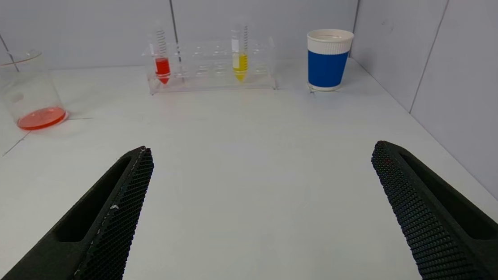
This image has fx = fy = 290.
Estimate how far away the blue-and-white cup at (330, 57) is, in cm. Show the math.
Real size ≈ 11.0 cm
Opposite edges: (330, 29), (330, 90)
Size in the image = 90 - 29 = 61 px
Distance = focal length · real size / size in the image = 290 · 11.0 / 61 = 52.3 cm
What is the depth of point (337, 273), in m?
0.24
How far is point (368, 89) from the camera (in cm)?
52.6
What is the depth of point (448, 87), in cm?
36.4
